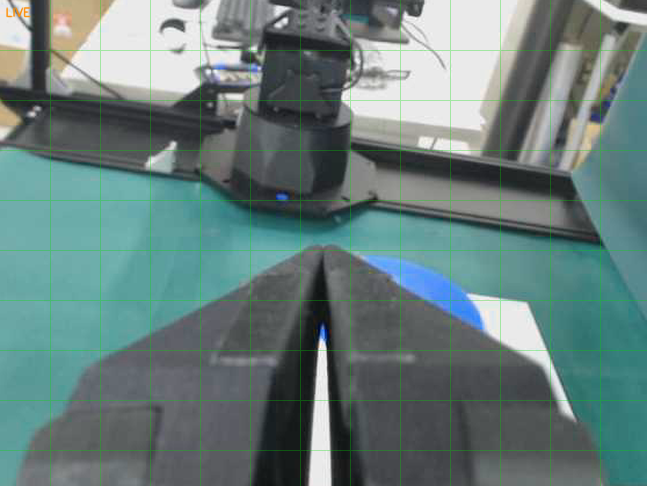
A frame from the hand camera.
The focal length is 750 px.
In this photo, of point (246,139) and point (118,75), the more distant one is point (118,75).
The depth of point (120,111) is 933 mm.
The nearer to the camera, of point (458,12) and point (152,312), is point (152,312).
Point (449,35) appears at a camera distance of 2437 mm.
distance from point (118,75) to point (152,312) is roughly 563 mm
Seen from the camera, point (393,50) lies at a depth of 1460 mm.
